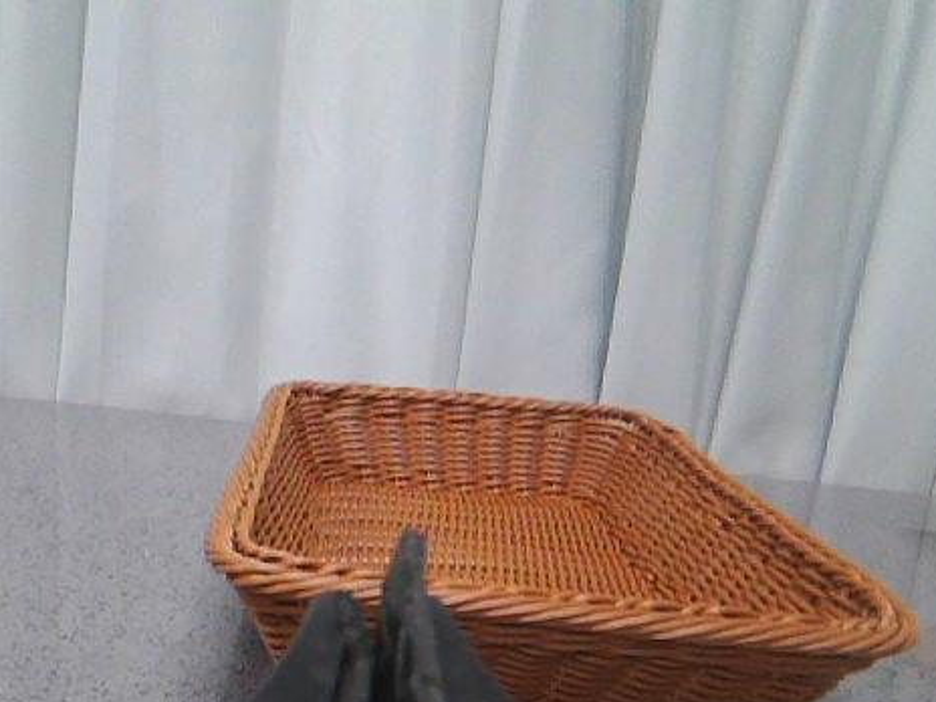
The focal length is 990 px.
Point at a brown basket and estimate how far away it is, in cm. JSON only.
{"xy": [648, 606], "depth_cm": 31.3}
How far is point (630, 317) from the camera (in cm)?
76.9
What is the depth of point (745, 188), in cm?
75.4
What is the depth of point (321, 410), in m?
0.614
